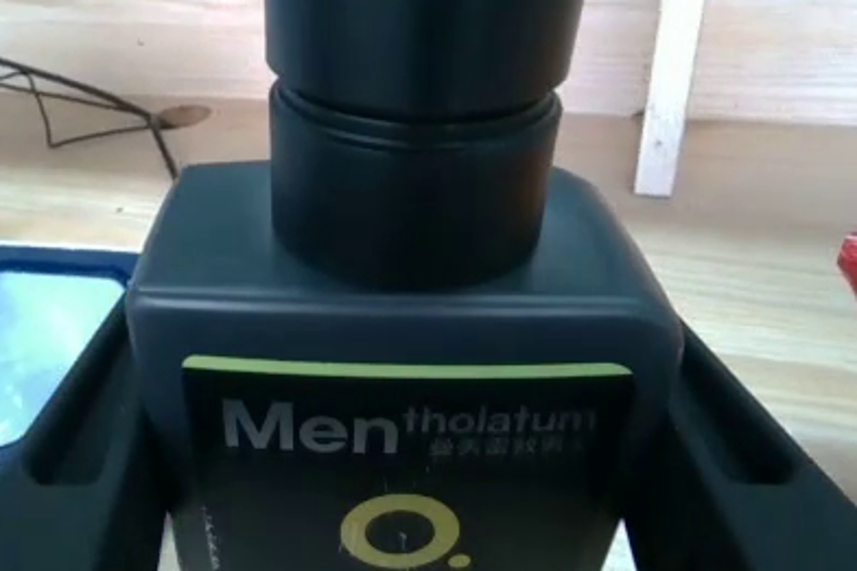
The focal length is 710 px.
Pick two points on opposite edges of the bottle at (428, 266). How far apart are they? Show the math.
True size ≈ 6.5 cm
Opposite edges: (165, 207), (679, 323)
Apparent size = √((679 − 165)² + (323 − 207)²) = 527 px
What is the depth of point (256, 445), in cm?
8.4
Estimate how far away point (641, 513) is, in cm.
9.2
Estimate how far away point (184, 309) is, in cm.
7.7
